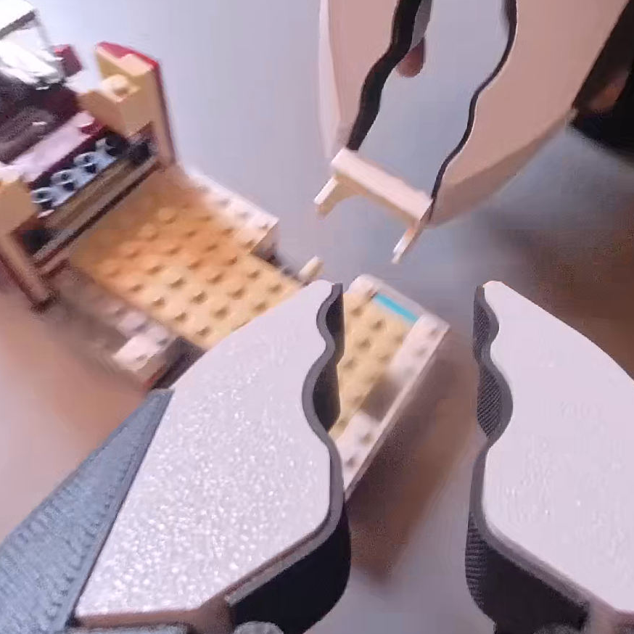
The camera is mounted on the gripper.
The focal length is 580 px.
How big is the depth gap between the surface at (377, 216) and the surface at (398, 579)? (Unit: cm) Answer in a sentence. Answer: The surface at (377, 216) sits deeper in the scene than the surface at (398, 579), by 5.8 centimetres.
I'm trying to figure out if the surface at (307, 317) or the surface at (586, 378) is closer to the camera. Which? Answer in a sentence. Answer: From the camera's viewpoint, the closer of the surface at (307, 317) and the surface at (586, 378) is the surface at (586, 378).
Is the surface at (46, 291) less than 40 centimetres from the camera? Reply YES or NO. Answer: YES
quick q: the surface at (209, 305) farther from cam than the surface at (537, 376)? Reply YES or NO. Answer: YES
